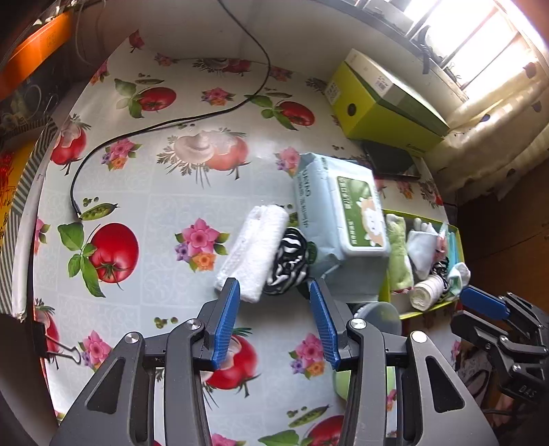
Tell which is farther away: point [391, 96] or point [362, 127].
point [362, 127]
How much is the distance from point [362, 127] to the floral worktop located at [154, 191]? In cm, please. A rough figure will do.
~35 cm
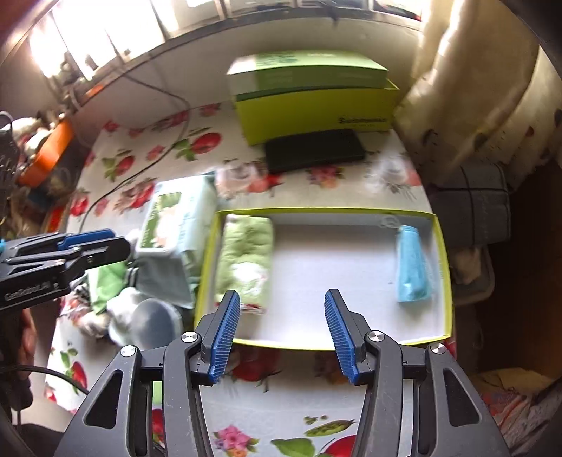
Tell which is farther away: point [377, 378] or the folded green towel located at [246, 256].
the folded green towel located at [246, 256]
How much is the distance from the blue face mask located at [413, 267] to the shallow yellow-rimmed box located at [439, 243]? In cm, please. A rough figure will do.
~6 cm
